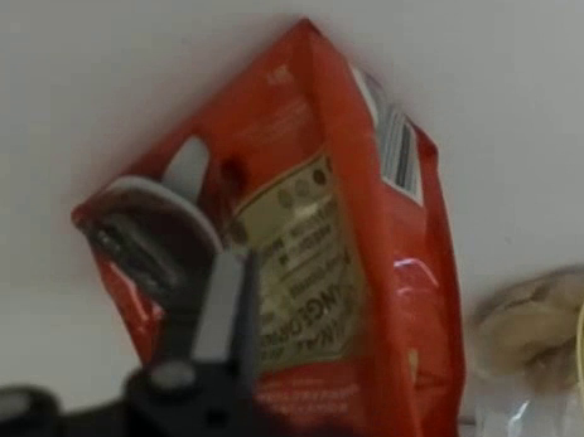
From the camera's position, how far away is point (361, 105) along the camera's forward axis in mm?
249

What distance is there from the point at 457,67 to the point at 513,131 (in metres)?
0.04

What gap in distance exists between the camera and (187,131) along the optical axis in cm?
28.7

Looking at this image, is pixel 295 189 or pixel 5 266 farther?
pixel 5 266

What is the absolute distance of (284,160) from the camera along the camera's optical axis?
258 mm

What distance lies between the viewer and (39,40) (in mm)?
263

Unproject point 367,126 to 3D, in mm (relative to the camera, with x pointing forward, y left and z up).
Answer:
(246, -20, 25)

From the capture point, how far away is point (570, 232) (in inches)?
14.12

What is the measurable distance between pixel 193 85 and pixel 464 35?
85 mm

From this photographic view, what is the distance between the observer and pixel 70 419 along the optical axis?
115 mm

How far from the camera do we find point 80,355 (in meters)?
0.37

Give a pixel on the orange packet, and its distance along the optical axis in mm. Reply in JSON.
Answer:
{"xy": [397, 299], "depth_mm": 227}

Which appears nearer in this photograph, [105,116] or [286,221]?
[286,221]

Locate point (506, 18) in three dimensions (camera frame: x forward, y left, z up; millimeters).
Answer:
(282, -66, 62)

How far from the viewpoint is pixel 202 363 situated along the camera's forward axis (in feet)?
0.40

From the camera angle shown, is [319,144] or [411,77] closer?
[319,144]

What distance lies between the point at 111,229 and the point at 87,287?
0.07m

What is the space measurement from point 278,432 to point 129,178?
0.642 feet
